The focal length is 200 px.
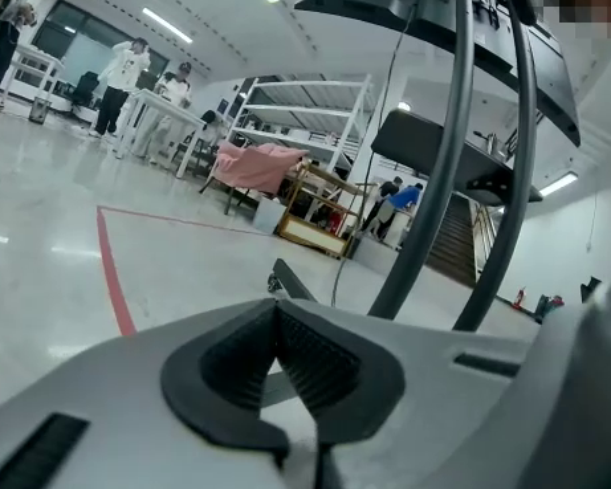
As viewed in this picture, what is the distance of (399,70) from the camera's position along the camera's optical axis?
2281 millimetres

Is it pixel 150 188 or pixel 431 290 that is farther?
pixel 431 290

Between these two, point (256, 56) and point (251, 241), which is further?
point (256, 56)

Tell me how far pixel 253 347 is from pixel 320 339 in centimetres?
3.5

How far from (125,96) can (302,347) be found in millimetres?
3912

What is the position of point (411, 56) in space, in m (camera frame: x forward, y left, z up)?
(1.982, -1.663, 2.575)

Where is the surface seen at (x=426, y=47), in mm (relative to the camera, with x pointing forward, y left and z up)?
(1695, -1733, 2454)

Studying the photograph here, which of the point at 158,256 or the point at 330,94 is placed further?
the point at 330,94

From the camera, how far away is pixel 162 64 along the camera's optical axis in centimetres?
310.2

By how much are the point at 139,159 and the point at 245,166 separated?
1.759m

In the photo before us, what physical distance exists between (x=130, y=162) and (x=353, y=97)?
112.03 inches

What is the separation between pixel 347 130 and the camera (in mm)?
1927

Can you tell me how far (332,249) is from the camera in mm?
1888

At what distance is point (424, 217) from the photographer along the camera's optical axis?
342 mm

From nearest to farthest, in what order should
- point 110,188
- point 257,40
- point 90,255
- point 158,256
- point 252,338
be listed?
point 252,338 → point 90,255 → point 158,256 → point 110,188 → point 257,40

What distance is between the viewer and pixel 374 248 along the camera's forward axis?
2351 millimetres

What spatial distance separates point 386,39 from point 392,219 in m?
3.419

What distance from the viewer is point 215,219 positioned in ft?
4.164

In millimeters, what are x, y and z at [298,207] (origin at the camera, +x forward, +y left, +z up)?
(2221, 70, 414)

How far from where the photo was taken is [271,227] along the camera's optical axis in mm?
1634

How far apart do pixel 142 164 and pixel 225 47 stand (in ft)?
11.976

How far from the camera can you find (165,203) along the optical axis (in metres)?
1.023

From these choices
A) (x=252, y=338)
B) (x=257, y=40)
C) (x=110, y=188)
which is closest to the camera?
(x=252, y=338)
